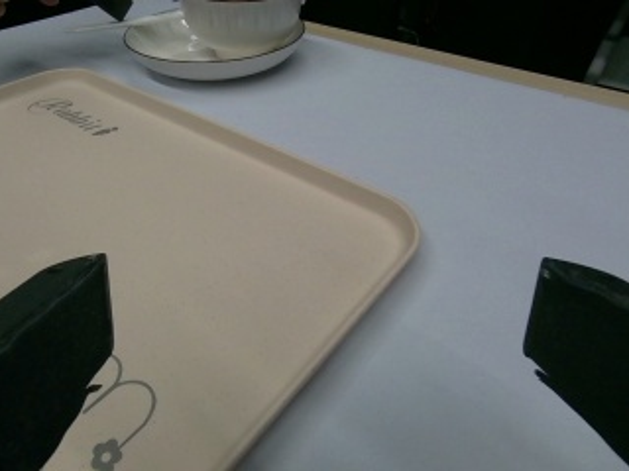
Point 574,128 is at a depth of 13.3in.
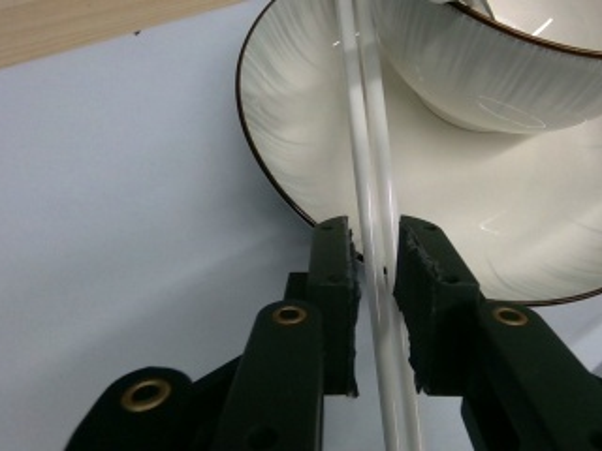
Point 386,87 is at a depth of 7.3in.
